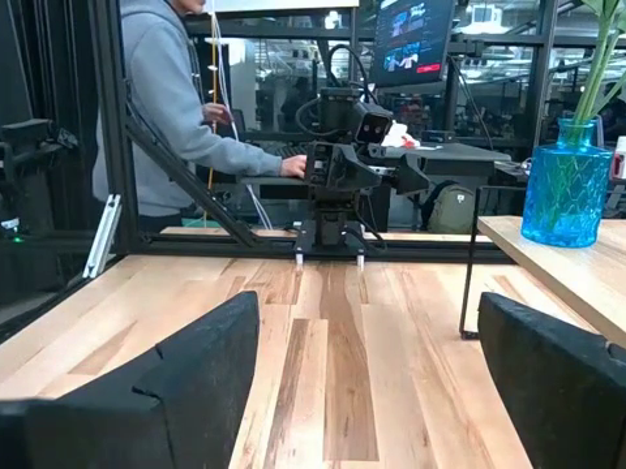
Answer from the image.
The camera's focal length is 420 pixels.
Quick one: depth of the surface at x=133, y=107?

73cm

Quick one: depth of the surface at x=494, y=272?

70cm

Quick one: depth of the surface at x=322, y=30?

345cm

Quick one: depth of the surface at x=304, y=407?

38cm

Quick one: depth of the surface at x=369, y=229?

87cm

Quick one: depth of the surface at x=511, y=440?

34cm

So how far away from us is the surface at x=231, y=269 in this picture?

72cm

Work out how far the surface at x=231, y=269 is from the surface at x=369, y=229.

30cm

